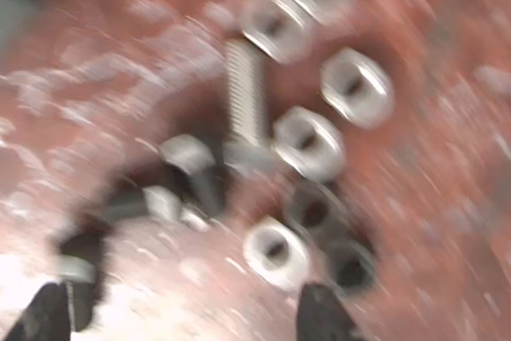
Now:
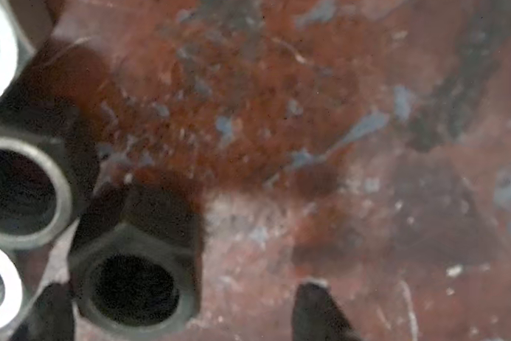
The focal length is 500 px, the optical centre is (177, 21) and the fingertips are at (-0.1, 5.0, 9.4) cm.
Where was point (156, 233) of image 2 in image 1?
[368, 245]
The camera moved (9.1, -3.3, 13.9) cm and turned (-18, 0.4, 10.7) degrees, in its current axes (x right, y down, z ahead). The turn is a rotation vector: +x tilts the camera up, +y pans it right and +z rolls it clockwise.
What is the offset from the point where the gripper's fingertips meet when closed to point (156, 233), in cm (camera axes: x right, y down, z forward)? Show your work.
In image 1: (368, 245)
Lens distortion: small
With the camera's turn undone = (368, 245) rotated by (18, -0.4, -10.7) degrees = (372, 40)
Parallax in x = 372 − 156 = 216 px
Pixels from centre = 372 − 177 = 195 px
Depth = (focal length × move right − pixels from centre × move ahead) / parallax = (500 × 9.1 − 195 × 13.9) / 216 = (4550 − 2710.5) / 216 = 1839.5 / 216 = 8.5 cm
Right of the camera ≈ -0.4 cm
Down from the camera ≈ 3.4 cm
From the fingertips = (right, down, depth) − fingertips = (-0.4, 3.4, 8.5) − (-0.1, 5.0, 9.4) = (-0.3, -1.6, -0.9) cm
If I closed now, would that point be between the fingertips? no
